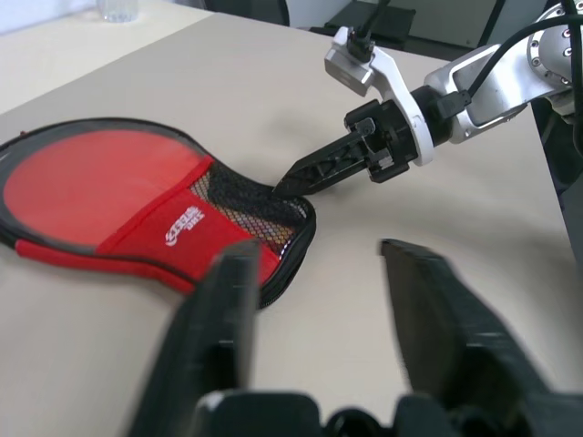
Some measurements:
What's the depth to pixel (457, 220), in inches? The camera is 12.9 in from pixel (457, 220).
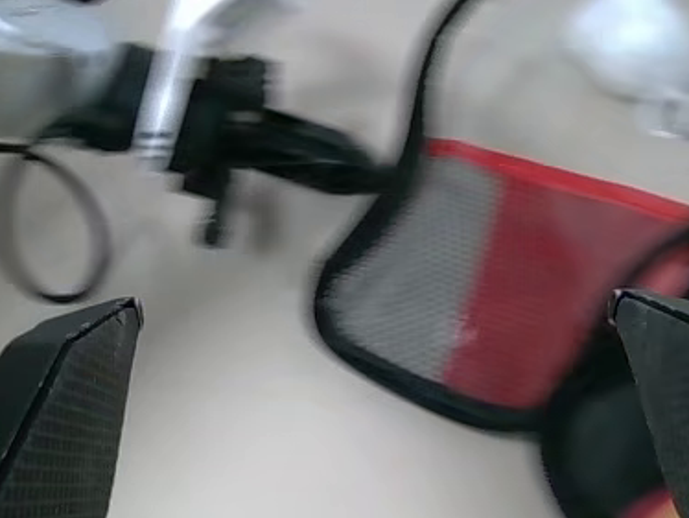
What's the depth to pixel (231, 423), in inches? The camera is 11.4 in from pixel (231, 423).
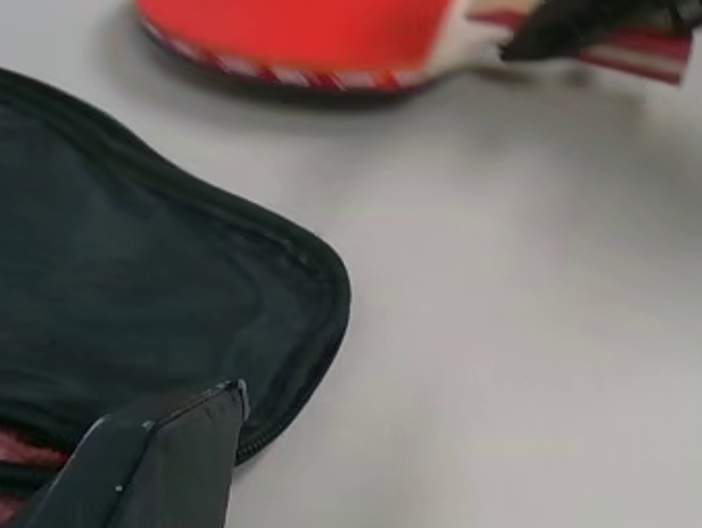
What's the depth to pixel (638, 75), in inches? The camera is 14.3 in from pixel (638, 75).
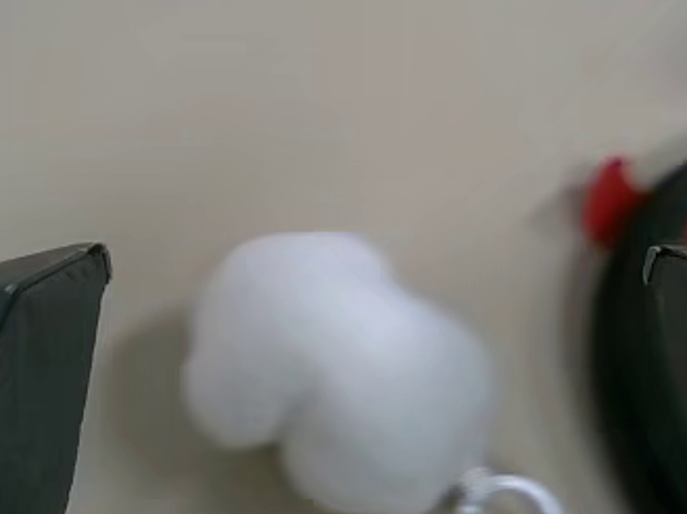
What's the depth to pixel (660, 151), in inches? The camera is 9.9 in from pixel (660, 151).
